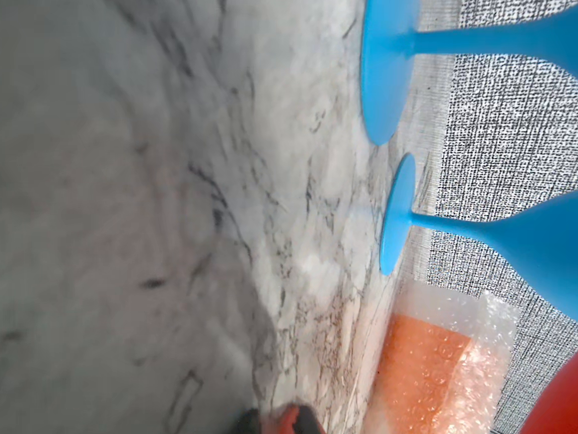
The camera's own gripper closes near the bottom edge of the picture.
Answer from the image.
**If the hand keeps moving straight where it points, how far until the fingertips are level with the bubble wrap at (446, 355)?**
4.9 in.

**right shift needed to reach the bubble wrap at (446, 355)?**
Yes.

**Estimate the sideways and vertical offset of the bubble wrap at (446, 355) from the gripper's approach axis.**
Right 5.2 in, then down 4.1 in.

